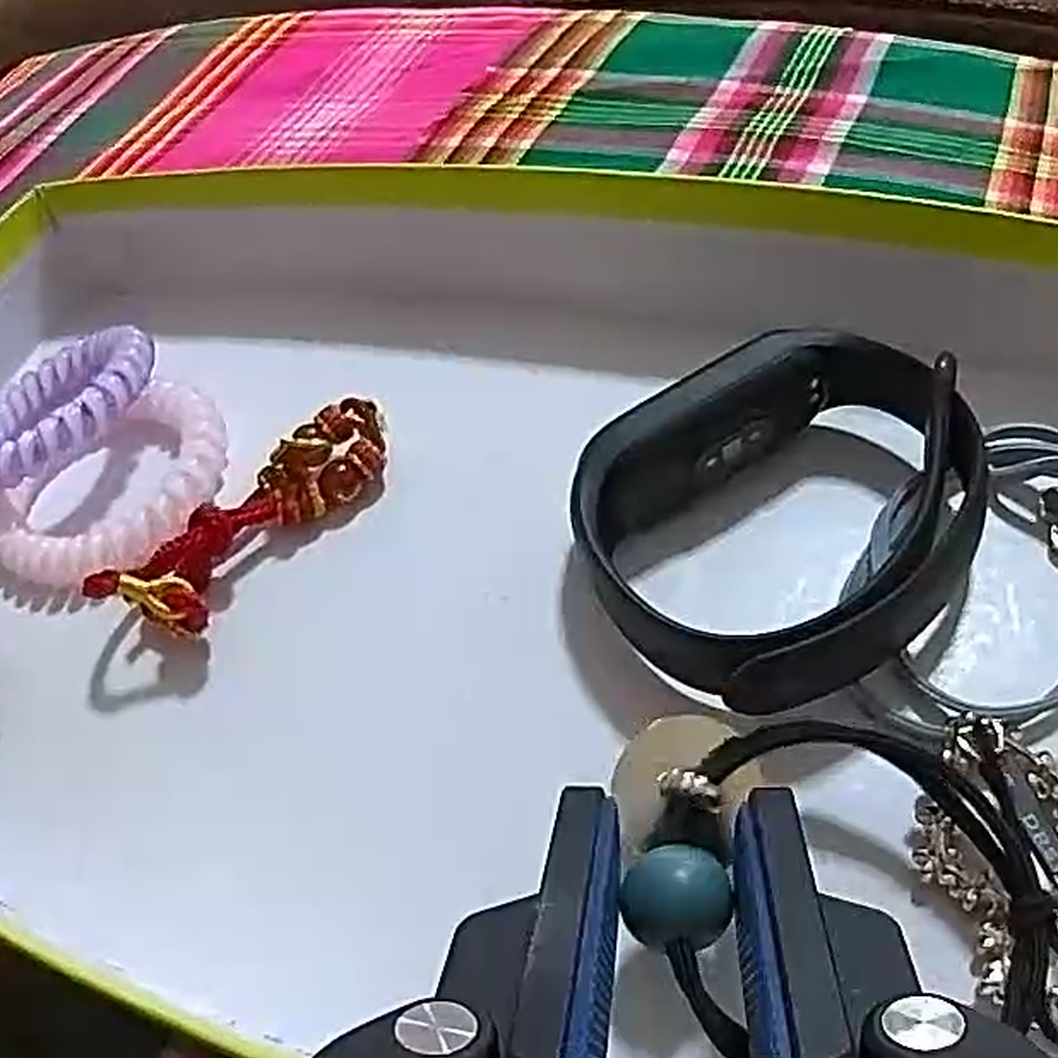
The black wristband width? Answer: 6.1 cm
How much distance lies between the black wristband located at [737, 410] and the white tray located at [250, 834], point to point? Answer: 9.9 cm
